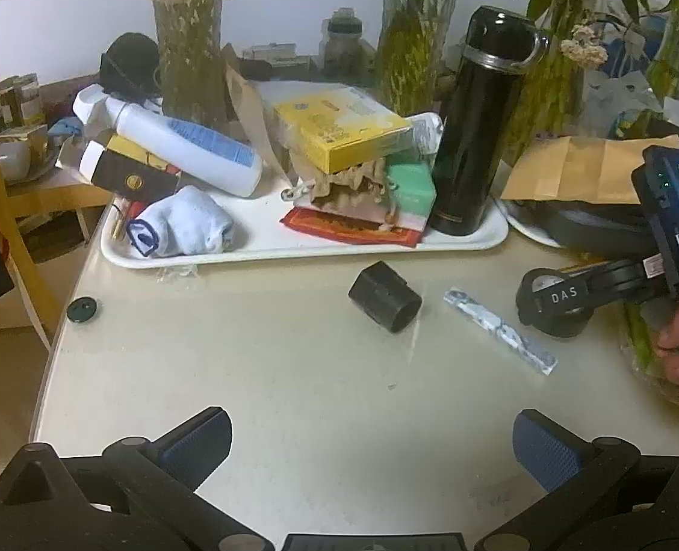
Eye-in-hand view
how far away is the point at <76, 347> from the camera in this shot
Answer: 325 mm
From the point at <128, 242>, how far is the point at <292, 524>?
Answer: 304 mm
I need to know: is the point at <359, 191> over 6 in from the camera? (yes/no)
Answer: yes
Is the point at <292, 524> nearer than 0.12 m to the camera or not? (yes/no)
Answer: no
